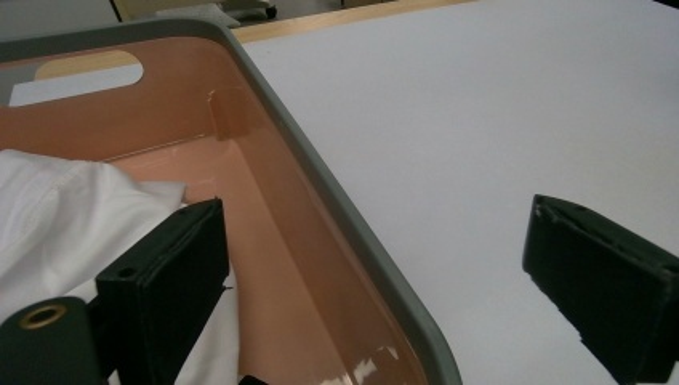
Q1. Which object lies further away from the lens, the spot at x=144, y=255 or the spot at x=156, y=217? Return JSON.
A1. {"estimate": "spot at x=156, y=217"}

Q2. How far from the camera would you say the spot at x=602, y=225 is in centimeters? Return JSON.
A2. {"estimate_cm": 7.4}

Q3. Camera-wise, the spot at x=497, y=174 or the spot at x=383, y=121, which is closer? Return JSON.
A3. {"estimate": "spot at x=497, y=174"}

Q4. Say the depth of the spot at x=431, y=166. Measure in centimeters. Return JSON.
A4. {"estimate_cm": 26.3}

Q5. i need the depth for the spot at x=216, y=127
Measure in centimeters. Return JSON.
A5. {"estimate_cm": 26.0}

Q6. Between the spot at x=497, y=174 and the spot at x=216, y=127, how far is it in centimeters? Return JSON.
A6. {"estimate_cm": 21.2}

